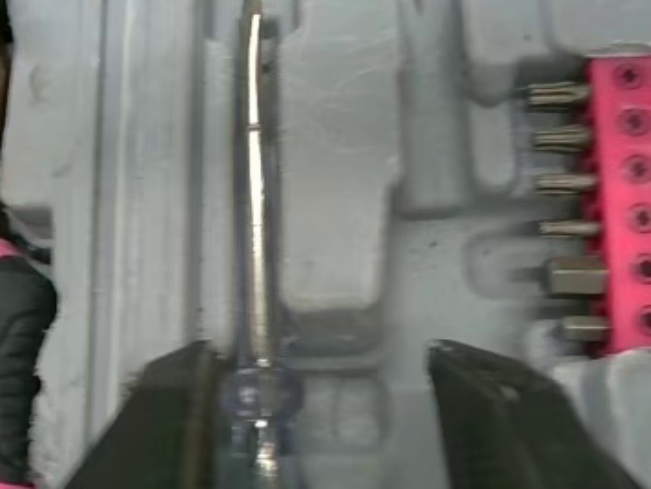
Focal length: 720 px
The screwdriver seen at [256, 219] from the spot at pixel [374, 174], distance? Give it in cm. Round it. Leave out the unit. 2
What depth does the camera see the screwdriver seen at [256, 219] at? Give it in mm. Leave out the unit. 113
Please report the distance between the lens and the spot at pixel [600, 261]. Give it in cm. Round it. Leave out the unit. 11
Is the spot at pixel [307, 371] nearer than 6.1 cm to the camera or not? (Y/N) N
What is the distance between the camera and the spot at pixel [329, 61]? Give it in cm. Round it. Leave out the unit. 12
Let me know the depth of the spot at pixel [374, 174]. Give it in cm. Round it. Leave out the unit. 11
